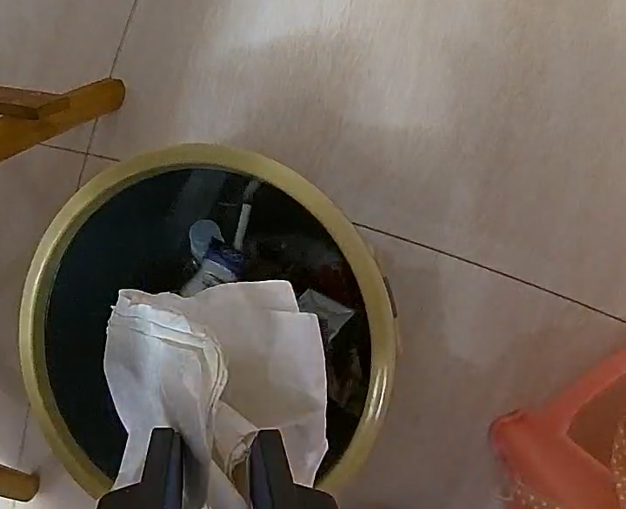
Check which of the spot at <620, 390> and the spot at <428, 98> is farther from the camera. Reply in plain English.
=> the spot at <428, 98>
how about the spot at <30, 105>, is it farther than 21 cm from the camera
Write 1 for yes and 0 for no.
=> 1
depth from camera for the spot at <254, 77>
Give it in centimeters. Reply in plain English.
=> Close to 57.7 cm.
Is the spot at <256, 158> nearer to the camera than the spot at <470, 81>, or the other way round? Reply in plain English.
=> The spot at <256, 158> is closer.
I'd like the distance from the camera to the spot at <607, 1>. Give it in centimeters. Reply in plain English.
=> About 51.0 cm from the camera.
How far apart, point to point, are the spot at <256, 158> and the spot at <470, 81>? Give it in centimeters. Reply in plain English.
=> The distance is about 34.2 cm.
